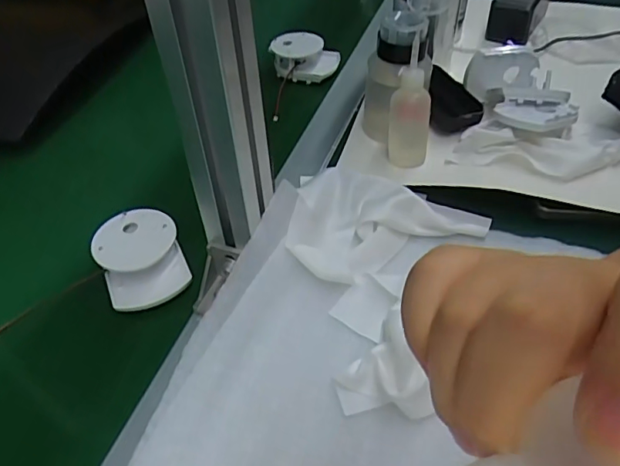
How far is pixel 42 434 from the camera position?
94.5 centimetres

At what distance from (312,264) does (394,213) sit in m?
0.078

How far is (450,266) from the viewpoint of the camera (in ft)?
0.495

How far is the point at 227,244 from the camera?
374 mm

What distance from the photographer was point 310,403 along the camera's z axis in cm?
31.8

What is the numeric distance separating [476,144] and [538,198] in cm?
8.7

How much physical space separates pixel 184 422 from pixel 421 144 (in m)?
0.327

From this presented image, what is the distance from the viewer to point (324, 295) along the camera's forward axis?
367 millimetres

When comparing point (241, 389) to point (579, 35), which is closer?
point (241, 389)

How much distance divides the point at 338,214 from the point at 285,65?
293mm

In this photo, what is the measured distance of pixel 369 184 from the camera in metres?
0.442

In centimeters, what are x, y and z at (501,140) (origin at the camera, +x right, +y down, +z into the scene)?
(18.2, -8.7, 48.3)

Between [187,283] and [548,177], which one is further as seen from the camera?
[548,177]

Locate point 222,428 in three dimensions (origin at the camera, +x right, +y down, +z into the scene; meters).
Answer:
(-0.052, 0.117, 0.304)

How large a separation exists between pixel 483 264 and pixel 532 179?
32.6 centimetres

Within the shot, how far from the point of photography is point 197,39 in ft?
0.888

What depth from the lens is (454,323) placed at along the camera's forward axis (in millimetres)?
131

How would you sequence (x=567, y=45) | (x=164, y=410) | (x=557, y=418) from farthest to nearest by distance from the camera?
(x=567, y=45), (x=164, y=410), (x=557, y=418)

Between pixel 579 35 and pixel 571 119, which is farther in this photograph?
pixel 579 35

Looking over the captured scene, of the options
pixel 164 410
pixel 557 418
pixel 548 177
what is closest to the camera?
pixel 557 418

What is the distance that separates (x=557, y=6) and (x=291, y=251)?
63.4 centimetres

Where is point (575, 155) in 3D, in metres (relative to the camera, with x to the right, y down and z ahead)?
(0.235, -0.068, 0.450)

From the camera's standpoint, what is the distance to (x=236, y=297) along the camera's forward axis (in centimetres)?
34.4
